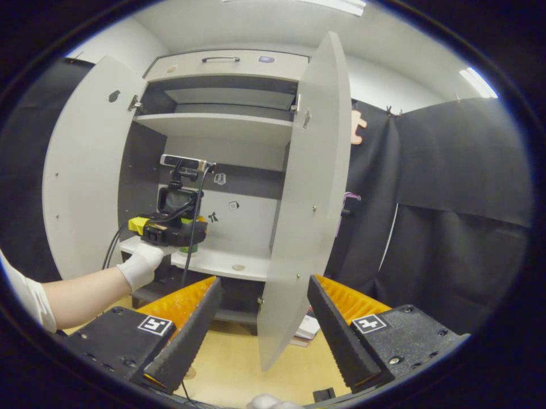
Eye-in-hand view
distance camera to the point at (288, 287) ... 25.9 centimetres
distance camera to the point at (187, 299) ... 9.6 centimetres
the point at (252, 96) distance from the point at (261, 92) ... 6.1 centimetres
